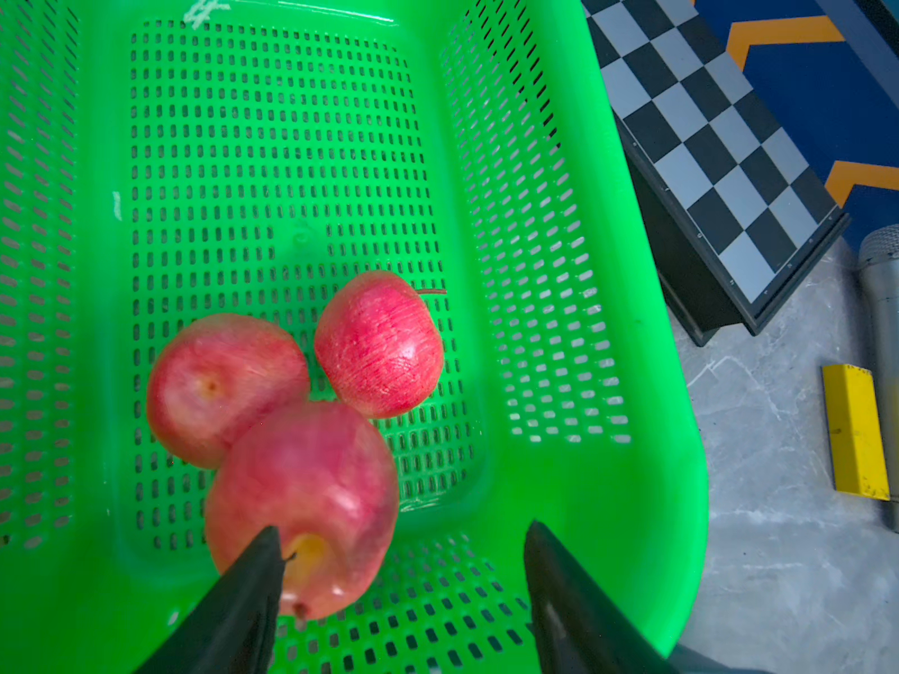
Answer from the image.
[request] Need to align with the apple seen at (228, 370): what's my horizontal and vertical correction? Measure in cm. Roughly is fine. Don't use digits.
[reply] six centimetres left / one centimetre up
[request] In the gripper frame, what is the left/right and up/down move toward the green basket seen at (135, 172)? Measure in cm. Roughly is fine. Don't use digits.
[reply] fourteen centimetres left / seven centimetres up
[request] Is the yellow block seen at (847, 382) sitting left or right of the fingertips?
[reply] right
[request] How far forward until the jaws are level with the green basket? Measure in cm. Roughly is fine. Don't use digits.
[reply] fifteen centimetres
